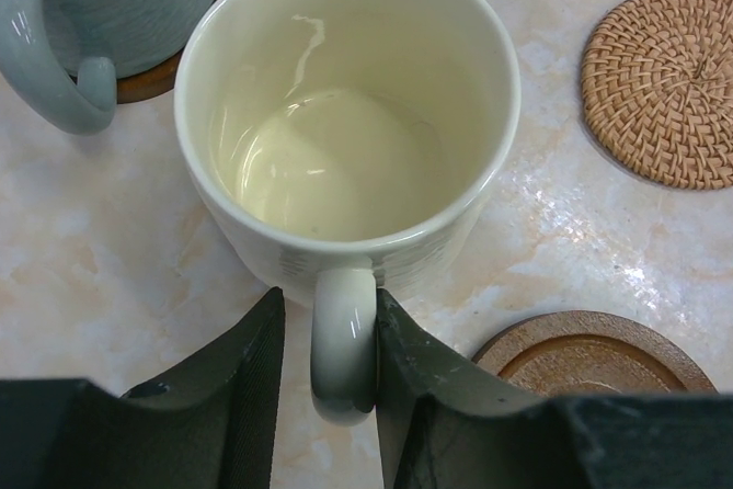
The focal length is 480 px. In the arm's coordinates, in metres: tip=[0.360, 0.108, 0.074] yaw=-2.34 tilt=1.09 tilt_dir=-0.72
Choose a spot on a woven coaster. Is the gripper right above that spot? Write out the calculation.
Woven coaster: pixel (682, 75)
Where the gripper would land: (326, 301)
Gap right in the image ≈ 0.157 m
Gap up in the image ≈ 0.108 m
Image right, in the arm's axes = (cos(yaw), sin(yaw)) = (cos(-2.34), sin(-2.34)) = (-0.696, -0.718)
Image up, in the arm's axes = (-sin(yaw), cos(yaw)) = (0.718, -0.696)
Move = gap right × image right + gap up × image up = 0.157 × (-0.696, -0.718) + 0.108 × (0.718, -0.696) = (-0.032, -0.188) m
Goal = tip + move = (0.360, 0.108) + (-0.032, -0.188) = (0.328, -0.080) m
Distance to move = √((-0.032)² + (-0.188)²) = 0.191 m
Lined up (within 0.02 m)? 0.191 ≥ 0.02, so no
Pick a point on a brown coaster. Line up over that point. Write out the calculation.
Brown coaster: pixel (572, 352)
Where the gripper would land: (326, 301)
Gap right in the image ≈ 0.095 m
Gap up in the image ≈ -0.016 m
Image right, in the arm's axes = (cos(yaw), sin(yaw)) = (cos(-2.34), sin(-2.34)) = (-0.696, -0.718)
Image up, in the arm's axes = (-sin(yaw), cos(yaw)) = (0.718, -0.696)
Move = gap right × image right + gap up × image up = 0.095 × (-0.696, -0.718) + (-0.016) × (0.718, -0.696) = (-0.078, -0.057) m
Goal = tip + move = (0.360, 0.108) + (-0.078, -0.057) = (0.282, 0.051) m
Distance to move = √((-0.078)² + (-0.057)²) = 0.097 m
Lined up before moving (within 0.02 m)? 0.097 ≥ 0.02, so no
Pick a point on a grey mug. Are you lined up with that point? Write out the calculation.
Grey mug: pixel (94, 29)
Where the gripper would land: (326, 301)
Gap right in the image ≈ -0.092 m
Gap up in the image ≈ 0.107 m
Image right, in the arm's axes = (cos(yaw), sin(yaw)) = (cos(-2.34), sin(-2.34)) = (-0.696, -0.718)
Image up, in the arm's axes = (-sin(yaw), cos(yaw)) = (0.718, -0.696)
Move = gap right × image right + gap up × image up = -0.092 × (-0.696, -0.718) + 0.107 × (0.718, -0.696) = (0.141, -0.008) m
Goal = tip + move = (0.360, 0.108) + (0.141, -0.008) = (0.501, 0.100) m
Distance to move = √(0.141² + (-0.008)²) = 0.141 m
Lined up (within 0.02 m)? 0.141 ≥ 0.02, so no
